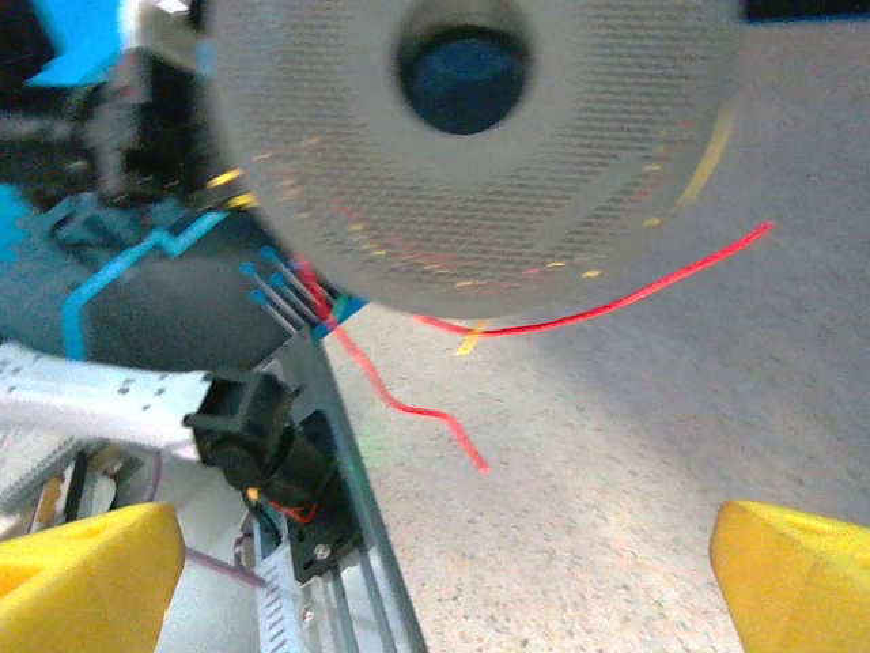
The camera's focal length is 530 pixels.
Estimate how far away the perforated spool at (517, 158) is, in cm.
20.3
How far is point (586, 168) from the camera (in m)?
0.199
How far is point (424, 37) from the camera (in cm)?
21.0
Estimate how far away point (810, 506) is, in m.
0.298
